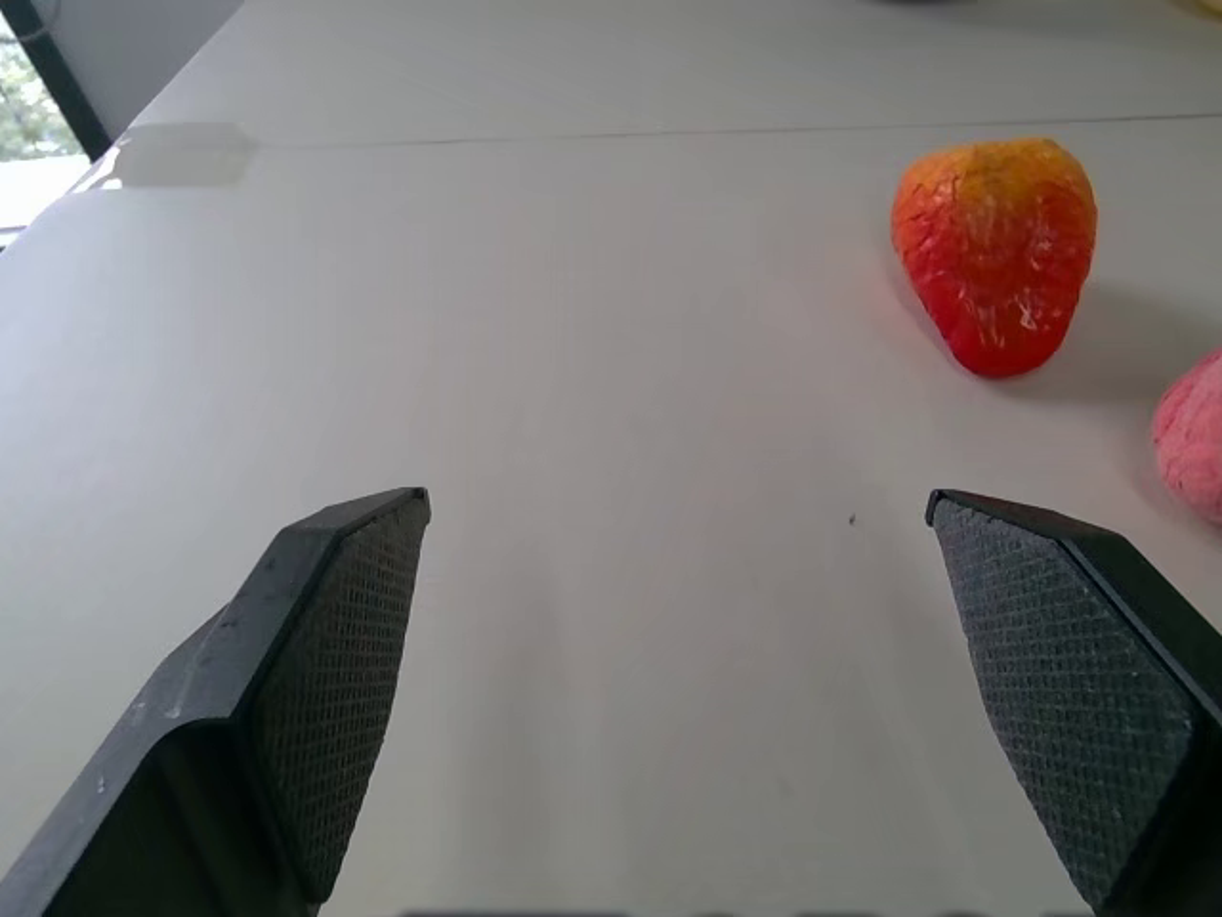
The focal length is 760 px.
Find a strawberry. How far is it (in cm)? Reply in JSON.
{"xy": [995, 245], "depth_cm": 20.1}
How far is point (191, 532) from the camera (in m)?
0.182
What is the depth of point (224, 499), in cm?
19.0
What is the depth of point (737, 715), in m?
0.144
